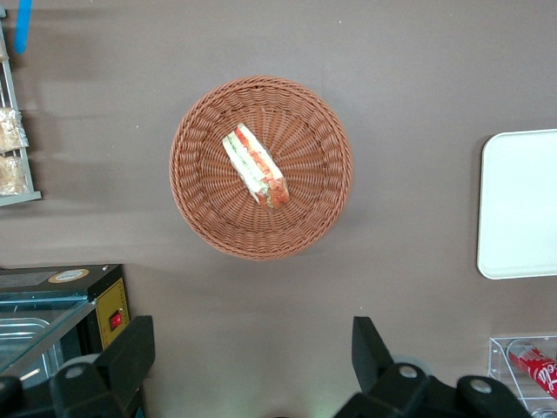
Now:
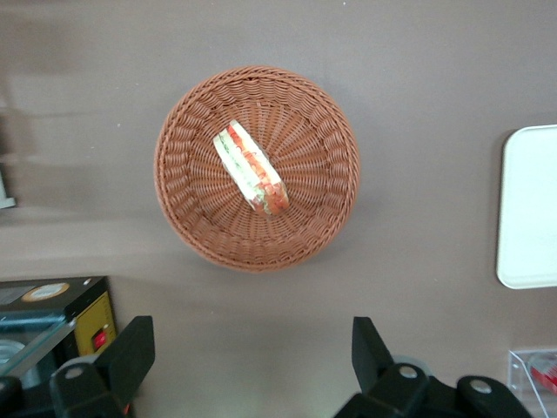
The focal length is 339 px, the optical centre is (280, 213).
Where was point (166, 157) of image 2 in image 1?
[180, 155]
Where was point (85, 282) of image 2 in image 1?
[103, 268]
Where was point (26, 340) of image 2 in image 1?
[52, 316]
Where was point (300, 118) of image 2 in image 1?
[300, 123]
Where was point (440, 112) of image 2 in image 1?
[425, 119]
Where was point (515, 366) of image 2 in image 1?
[495, 351]
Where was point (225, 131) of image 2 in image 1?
[233, 133]
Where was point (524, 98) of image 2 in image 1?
[500, 107]
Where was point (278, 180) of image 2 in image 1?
[280, 176]
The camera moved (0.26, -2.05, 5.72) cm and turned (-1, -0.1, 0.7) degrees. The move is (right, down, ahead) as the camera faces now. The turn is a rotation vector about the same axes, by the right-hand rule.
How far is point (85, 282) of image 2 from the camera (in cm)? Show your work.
Match in image 1: (103, 268)
Lens distortion: small
Corrected for the turn = (103, 268) rotated by (1, 0.1, -0.7) degrees = (105, 264)
Disparity in x = 105 - 85 = 20 px
Pixels from centre = 105 - 280 = -175 px
Depth = (focal length · move right - pixels from centre · move ahead) / disparity = (339 · 0.26 - (-175) · 5.72) / 20 = (88.14 - (-1001)) / 20 = 1089.14 / 20 = 54.5 cm
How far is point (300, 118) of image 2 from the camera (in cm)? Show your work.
Match in image 1: (300, 123)
Lens distortion: small
Corrected for the turn = (300, 123) rotated by (1, 0.1, -0.7) degrees = (300, 116)
Disparity in y = 116 - 118 = -2 px, too small to triangulate
Estimated depth ≈ 50.6 cm
